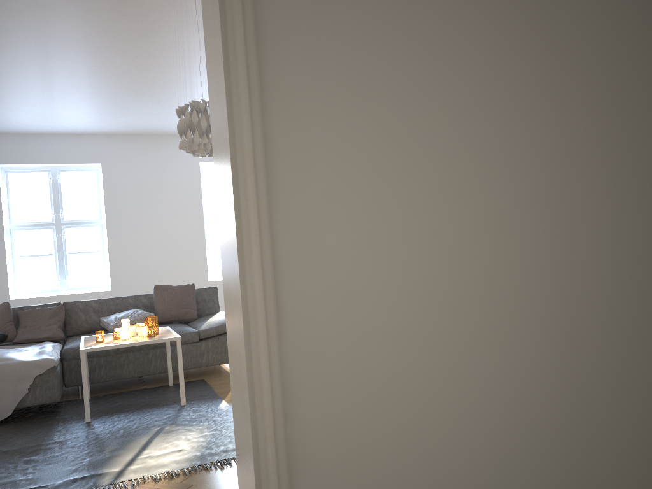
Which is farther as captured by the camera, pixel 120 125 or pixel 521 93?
pixel 120 125

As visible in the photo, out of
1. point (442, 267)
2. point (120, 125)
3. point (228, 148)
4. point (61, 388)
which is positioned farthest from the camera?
point (120, 125)

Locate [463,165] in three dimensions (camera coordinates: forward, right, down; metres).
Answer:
(1.21, 0.30, -0.19)

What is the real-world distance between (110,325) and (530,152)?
4.53 metres

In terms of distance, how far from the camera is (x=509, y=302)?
1.25 metres

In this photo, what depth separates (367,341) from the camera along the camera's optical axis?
1114 mm

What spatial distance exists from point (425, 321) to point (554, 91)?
2.06ft

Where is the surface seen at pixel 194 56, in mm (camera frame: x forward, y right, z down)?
(4845, -1128, -1691)

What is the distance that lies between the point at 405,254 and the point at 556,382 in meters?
0.50

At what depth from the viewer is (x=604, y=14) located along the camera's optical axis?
137 centimetres

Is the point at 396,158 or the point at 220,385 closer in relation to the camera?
the point at 396,158

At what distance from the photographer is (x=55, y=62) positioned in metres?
4.74

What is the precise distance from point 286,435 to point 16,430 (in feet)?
11.5

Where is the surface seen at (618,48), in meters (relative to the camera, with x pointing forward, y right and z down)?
(1.39, 0.72, -0.50)

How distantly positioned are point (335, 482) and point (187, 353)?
4.05 metres

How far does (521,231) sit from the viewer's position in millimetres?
1267

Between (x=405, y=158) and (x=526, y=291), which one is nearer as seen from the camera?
(x=405, y=158)

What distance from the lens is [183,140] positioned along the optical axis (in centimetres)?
355

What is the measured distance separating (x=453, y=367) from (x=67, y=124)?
689 centimetres

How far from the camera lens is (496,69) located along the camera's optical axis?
1.25m

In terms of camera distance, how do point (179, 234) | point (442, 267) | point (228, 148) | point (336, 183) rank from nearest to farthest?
point (228, 148), point (336, 183), point (442, 267), point (179, 234)

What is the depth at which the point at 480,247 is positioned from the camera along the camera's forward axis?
1.22 m

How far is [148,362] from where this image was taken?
4793 millimetres
